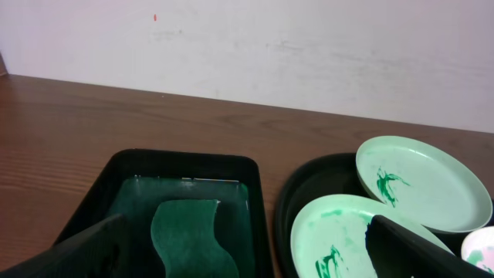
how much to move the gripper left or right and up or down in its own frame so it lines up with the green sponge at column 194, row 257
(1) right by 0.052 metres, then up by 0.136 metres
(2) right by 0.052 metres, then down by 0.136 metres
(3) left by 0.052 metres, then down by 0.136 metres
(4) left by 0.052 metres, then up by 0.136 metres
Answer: (3) left by 0.052 metres, then down by 0.136 metres
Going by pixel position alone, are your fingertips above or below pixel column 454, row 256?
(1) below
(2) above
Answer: (2) above
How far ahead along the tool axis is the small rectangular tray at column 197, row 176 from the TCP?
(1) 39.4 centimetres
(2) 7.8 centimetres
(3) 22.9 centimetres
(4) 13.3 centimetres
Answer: (3) 22.9 centimetres
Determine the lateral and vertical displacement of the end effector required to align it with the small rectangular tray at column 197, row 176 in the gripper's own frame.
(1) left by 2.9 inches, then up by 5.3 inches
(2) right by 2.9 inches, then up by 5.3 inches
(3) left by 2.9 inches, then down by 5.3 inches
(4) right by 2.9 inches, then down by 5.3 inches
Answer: (3) left by 2.9 inches, then down by 5.3 inches
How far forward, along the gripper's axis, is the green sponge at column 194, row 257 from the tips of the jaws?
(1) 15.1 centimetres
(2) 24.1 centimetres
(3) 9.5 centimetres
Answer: (3) 9.5 centimetres
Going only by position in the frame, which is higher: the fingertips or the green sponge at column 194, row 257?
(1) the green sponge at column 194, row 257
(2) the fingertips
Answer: (2) the fingertips
